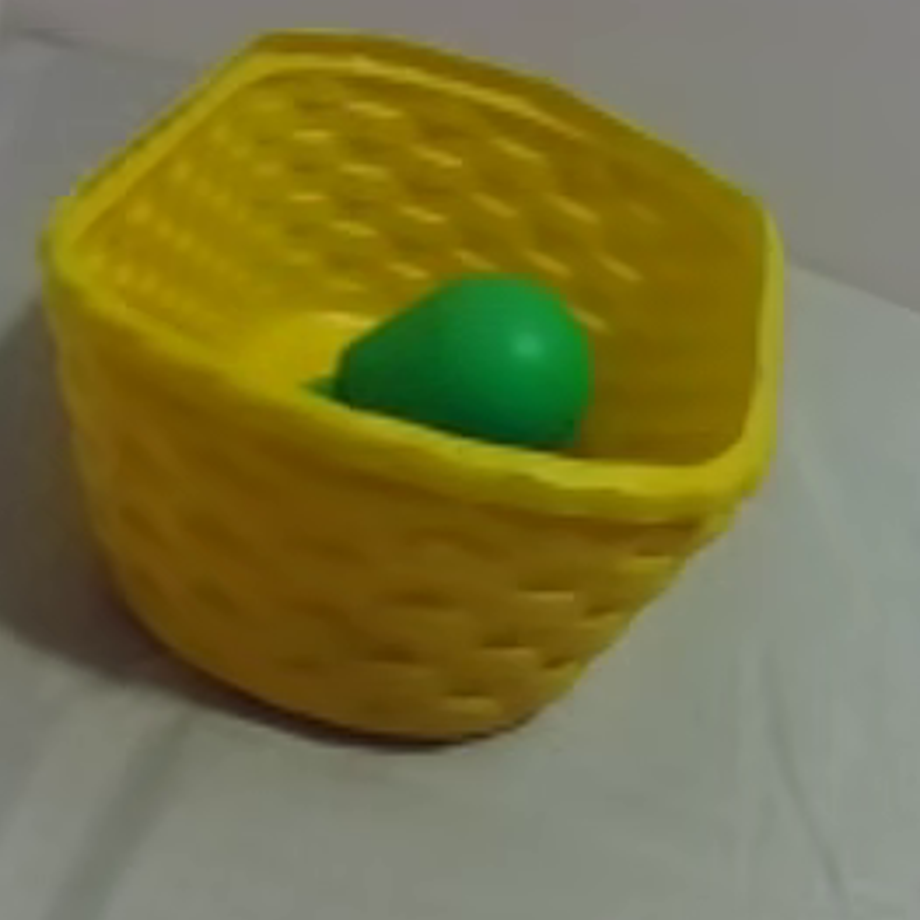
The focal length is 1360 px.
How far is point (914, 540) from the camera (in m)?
0.521
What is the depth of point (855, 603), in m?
0.481
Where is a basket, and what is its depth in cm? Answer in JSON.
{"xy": [390, 568], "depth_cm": 31.9}
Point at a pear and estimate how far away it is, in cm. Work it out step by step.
Position in the image: (466, 355)
Opposite edges: (380, 326), (593, 385)
Size in pixels = √((593 − 380)² + (385 − 326)²) = 221 px
Real size ≈ 7.2 cm
Distance from the camera = focal length × real size / size in pixels = 1360 × 7.2 / 221 = 44.3 cm
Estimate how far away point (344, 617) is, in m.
0.335
